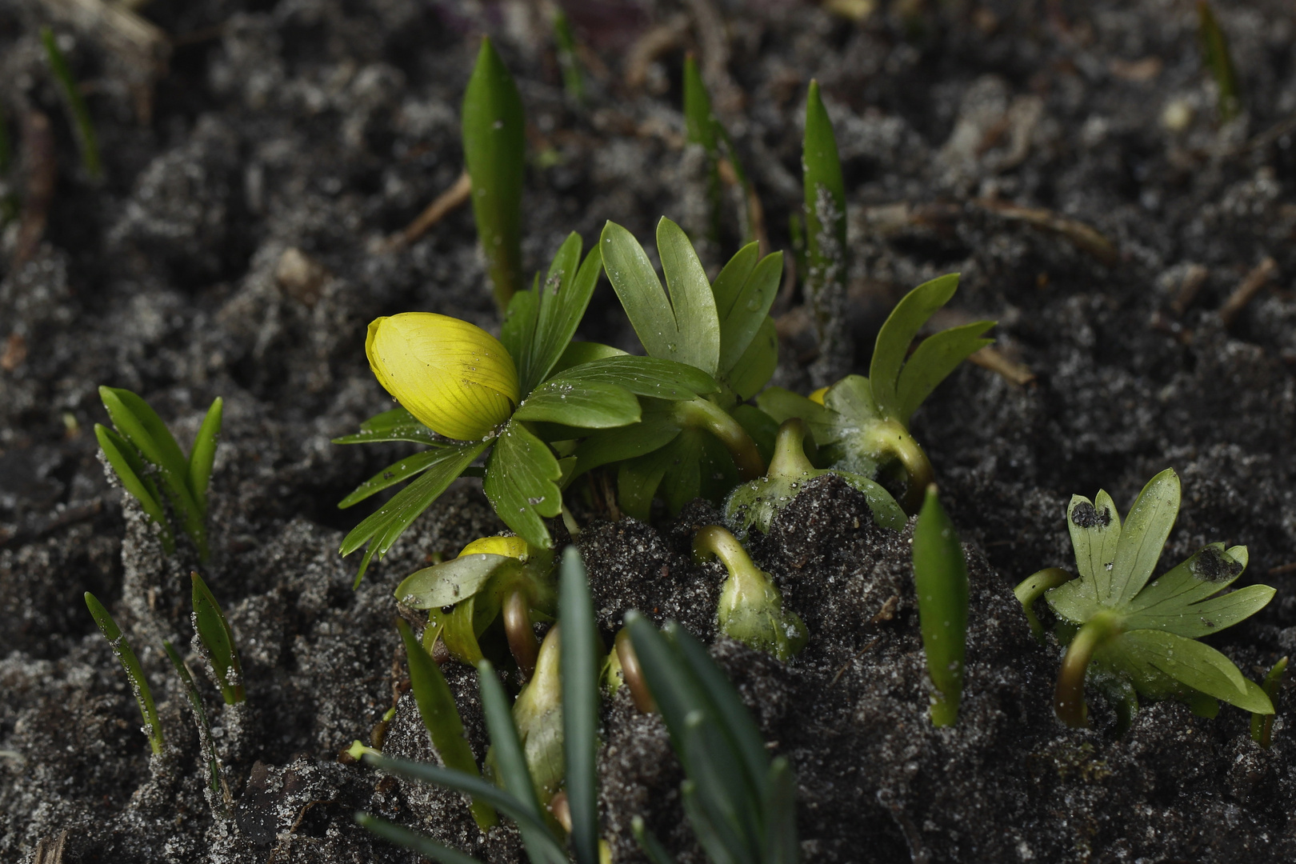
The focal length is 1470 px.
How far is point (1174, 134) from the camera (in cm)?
26.3
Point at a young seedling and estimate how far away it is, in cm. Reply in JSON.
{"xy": [502, 404], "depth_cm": 16.9}
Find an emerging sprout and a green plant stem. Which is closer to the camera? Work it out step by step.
Emerging sprout: at (495, 167), depth ≈ 20.5 cm
Green plant stem: at (74, 105), depth ≈ 24.2 cm
Compare the depths: 20.5 < 24.2
Closer: emerging sprout
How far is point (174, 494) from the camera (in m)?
0.190
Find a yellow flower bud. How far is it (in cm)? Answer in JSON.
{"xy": [443, 372], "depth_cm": 16.4}
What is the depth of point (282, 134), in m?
0.270
